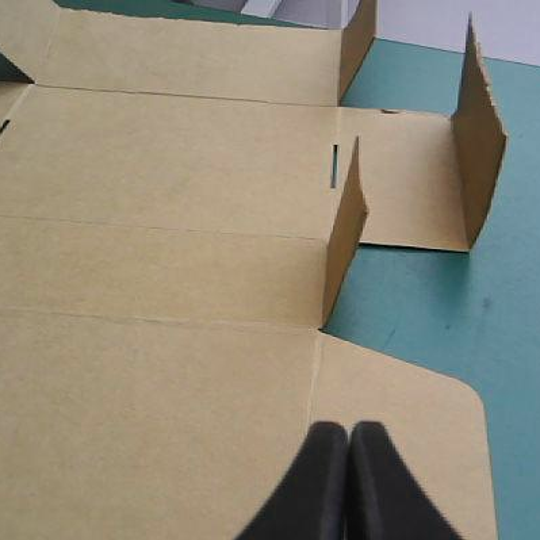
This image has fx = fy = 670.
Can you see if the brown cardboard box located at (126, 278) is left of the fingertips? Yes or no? Yes
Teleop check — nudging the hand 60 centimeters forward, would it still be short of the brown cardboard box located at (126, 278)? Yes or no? No
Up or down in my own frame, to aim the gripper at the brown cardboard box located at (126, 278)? Down
